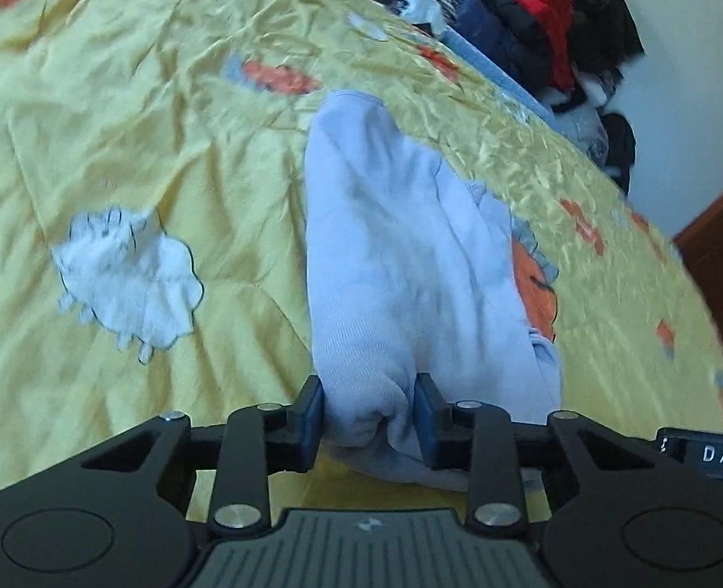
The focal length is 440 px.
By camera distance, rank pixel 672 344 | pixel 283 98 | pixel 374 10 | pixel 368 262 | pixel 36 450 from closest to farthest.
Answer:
pixel 36 450 → pixel 368 262 → pixel 283 98 → pixel 672 344 → pixel 374 10

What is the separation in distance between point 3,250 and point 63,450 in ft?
0.27

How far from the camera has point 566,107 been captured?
164.8 cm

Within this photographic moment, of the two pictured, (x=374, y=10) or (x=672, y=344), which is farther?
(x=374, y=10)

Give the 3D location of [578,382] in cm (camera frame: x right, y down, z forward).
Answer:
(16.8, 7.0, 31.0)

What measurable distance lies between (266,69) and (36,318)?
10.71 inches

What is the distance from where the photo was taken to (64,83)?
189mm

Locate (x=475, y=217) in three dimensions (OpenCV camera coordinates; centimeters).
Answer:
(8.1, -5.4, 30.5)

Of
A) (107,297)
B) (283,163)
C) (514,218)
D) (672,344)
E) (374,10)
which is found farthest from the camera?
(374,10)

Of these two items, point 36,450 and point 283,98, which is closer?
point 36,450

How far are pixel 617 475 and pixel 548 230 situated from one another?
41.9 cm

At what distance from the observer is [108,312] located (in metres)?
0.15

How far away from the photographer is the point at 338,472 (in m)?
0.17

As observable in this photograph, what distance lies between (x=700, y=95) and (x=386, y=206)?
2.34 metres

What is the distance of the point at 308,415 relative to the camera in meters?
0.11

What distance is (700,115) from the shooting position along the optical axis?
1.62 metres

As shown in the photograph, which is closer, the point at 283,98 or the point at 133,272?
the point at 133,272

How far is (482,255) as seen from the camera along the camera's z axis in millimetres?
284

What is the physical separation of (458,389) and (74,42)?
0.31 meters

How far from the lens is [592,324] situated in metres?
0.38

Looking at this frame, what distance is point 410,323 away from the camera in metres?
0.18

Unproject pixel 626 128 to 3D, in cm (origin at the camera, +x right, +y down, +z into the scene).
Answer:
(131.3, -81.1, 179.8)
